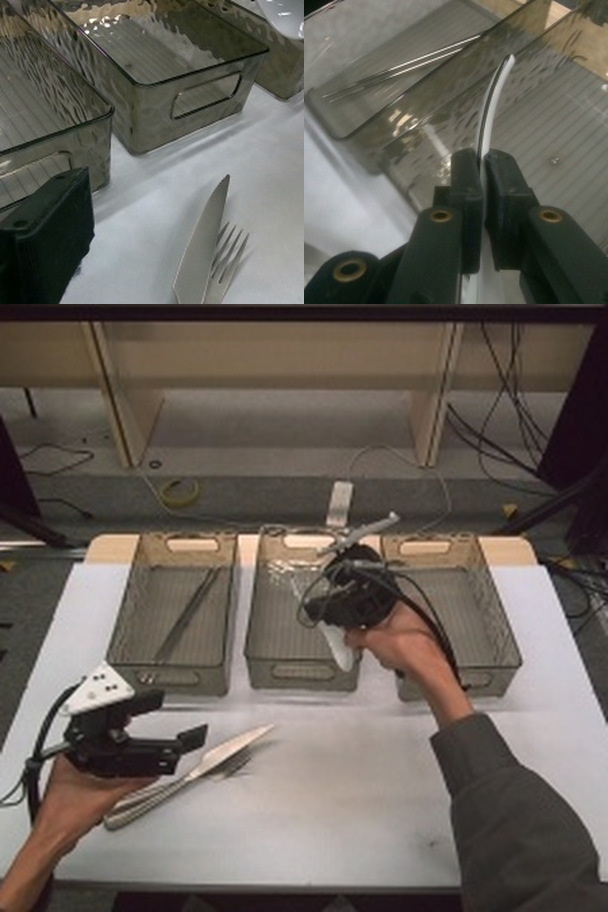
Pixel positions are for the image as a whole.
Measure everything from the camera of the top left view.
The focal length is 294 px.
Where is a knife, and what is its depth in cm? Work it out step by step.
Location: (203, 246)
Edges: (188, 246), (213, 251)
Apparent size = √((213 - 188)² + (251 - 246)²) = 25 px
Physical size ≈ 1.8 cm
Depth = focal length · physical size / apparent size = 294 · 1.8 / 25 = 21.2 cm
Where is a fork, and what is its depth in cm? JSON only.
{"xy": [226, 261], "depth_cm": 21.3}
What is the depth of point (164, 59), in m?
0.38
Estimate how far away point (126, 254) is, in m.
0.20
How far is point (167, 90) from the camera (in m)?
0.22
